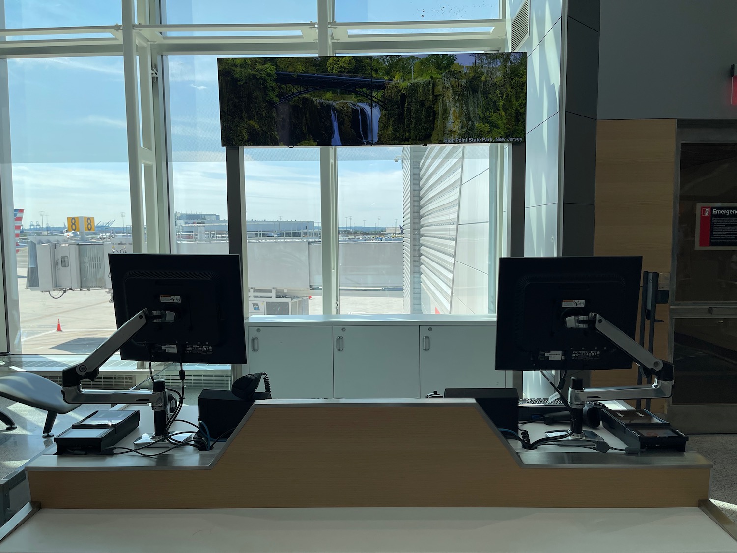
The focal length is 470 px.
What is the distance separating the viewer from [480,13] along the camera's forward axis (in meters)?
4.37

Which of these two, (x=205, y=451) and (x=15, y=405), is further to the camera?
(x=15, y=405)

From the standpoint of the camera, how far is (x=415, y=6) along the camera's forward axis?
439 centimetres

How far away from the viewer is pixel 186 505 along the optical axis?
142 centimetres

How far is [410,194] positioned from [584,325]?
127 inches

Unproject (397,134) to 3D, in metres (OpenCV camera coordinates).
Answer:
(0.22, -1.06, 3.54)

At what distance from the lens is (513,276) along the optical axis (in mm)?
1625

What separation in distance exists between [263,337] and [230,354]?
2.10 m

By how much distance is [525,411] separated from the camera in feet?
6.39

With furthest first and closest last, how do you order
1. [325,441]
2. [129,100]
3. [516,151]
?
[129,100] → [516,151] → [325,441]

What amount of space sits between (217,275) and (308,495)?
2.57 ft

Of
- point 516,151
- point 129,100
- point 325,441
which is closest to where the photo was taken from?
point 325,441

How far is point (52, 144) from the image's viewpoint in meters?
4.63

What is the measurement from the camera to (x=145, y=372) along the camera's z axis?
4.51 metres

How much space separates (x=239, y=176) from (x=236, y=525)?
2.75m

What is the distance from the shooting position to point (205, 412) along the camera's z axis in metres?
1.72

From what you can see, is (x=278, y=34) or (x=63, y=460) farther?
(x=278, y=34)

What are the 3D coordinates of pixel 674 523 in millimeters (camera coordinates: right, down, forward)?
(866, 697, 1334)

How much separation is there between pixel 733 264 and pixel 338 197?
3255mm

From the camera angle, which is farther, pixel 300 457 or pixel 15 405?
pixel 15 405

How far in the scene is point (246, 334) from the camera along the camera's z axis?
3.85m

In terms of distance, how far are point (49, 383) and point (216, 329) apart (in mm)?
2384

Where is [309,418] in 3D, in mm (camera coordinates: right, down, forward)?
(-174, 420, 1396)
